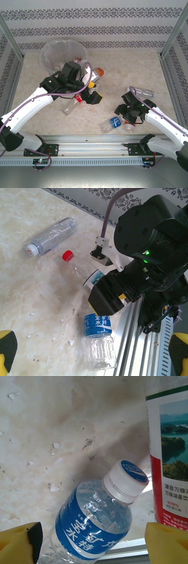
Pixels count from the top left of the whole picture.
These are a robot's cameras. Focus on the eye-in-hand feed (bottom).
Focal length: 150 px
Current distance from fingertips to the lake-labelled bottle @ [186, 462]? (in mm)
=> Approximately 64 mm.
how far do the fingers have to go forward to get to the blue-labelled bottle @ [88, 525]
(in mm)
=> Approximately 20 mm.
